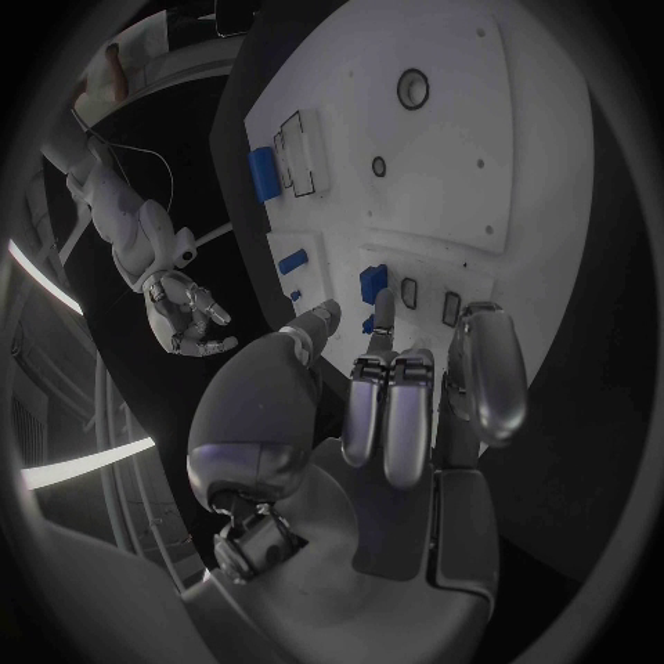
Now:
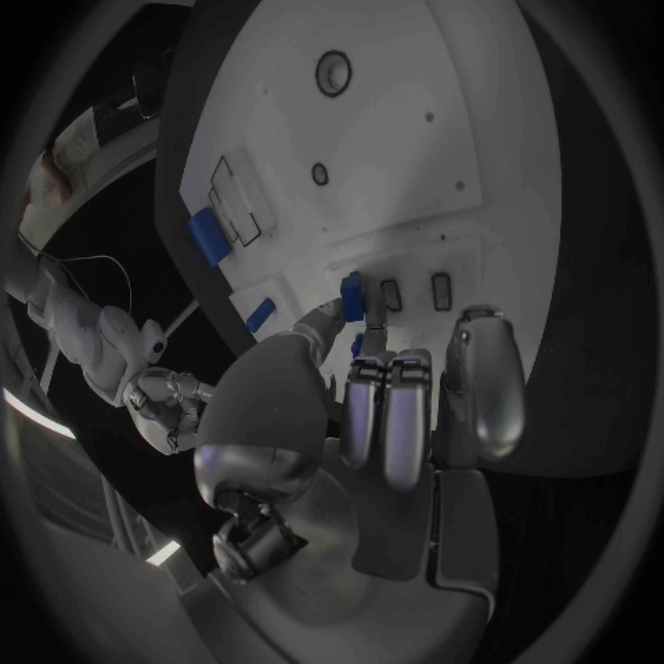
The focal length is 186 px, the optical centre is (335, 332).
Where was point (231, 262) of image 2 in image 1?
[278, 204]
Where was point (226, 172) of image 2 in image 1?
[297, 125]
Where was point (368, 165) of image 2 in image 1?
[420, 179]
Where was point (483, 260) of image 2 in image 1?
[493, 300]
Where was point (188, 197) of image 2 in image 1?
[252, 131]
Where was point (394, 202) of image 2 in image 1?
[433, 219]
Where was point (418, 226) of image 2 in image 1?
[447, 246]
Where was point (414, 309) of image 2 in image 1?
[425, 313]
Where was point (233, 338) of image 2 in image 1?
[257, 272]
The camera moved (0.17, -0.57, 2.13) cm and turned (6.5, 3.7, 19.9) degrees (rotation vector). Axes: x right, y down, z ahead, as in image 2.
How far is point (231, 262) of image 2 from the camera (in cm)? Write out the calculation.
Match in image 1: (278, 204)
Lens distortion: too large to triangulate
Depth ~ 23.6 cm
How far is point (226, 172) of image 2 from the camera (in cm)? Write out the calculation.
Match in image 1: (297, 125)
Lens distortion: too large to triangulate
Depth ~ 12.1 cm
